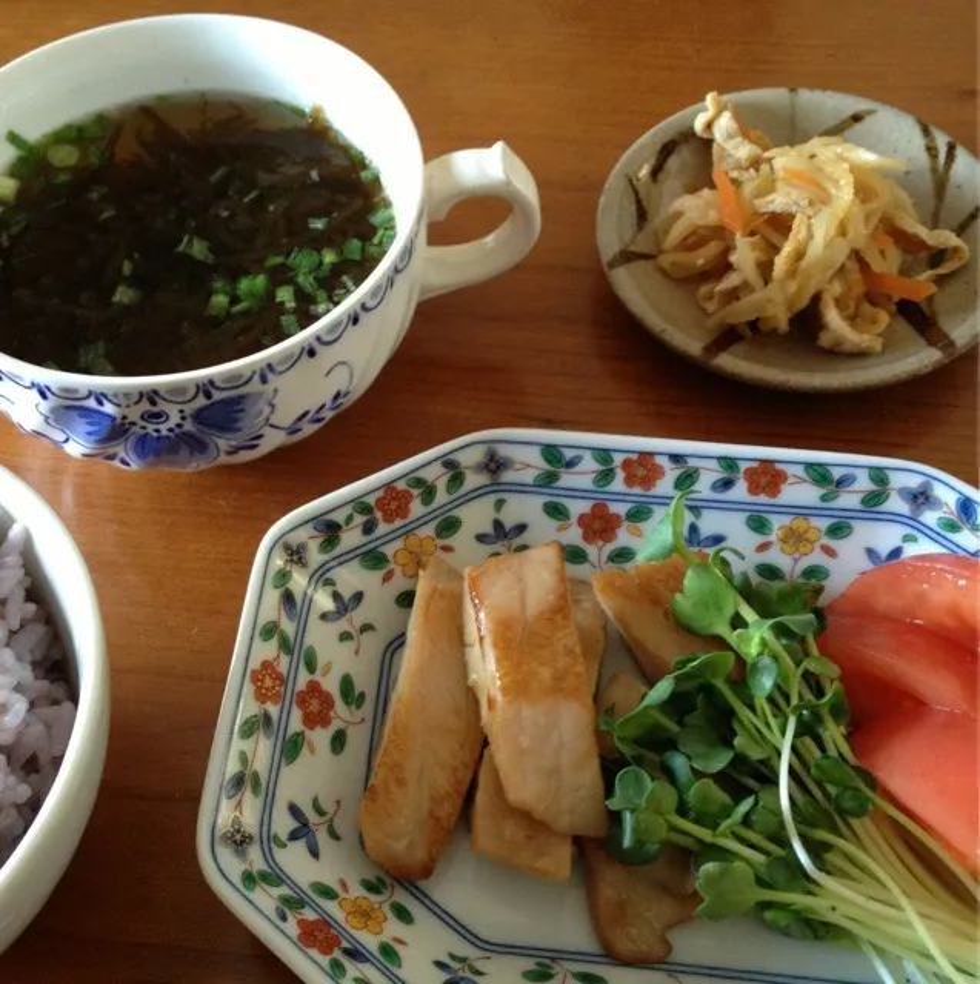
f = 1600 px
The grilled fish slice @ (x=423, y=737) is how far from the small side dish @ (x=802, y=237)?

roughly 0.165 meters

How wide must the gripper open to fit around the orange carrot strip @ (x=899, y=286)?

roughly 0.006 meters

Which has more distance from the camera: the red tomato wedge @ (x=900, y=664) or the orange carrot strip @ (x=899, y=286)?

the orange carrot strip

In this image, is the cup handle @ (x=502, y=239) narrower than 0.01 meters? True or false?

false

